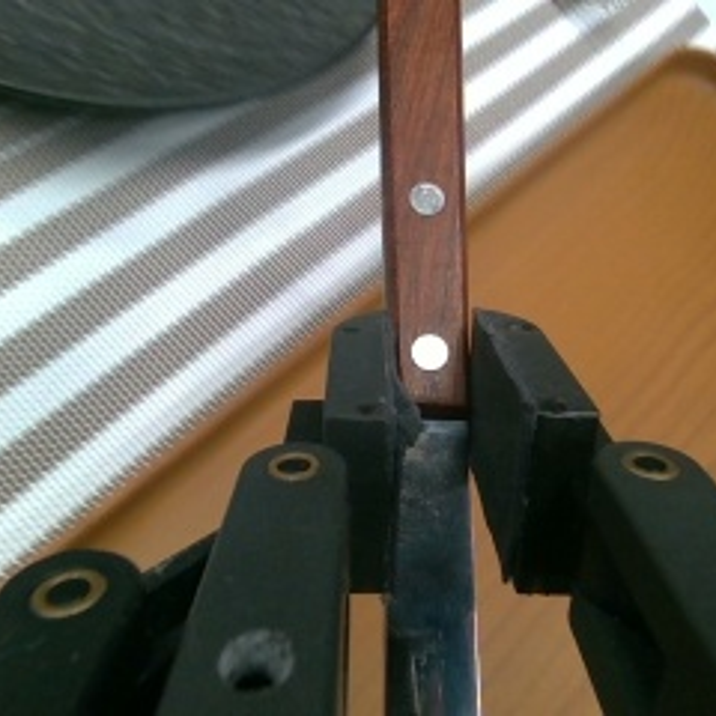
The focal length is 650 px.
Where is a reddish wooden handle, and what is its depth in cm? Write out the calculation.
Pixel: (413, 90)
Edge pixels: (385, 206), (463, 205)
Span in the image = √((463 − 385)² + (206 − 205)²) = 78 px
True span ≈ 1.2 cm
Depth = focal length × true span / span in the image = 650 × 1.2 / 78 = 10.0 cm
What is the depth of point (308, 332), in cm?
19.3
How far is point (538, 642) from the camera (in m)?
0.18
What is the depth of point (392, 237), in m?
0.10
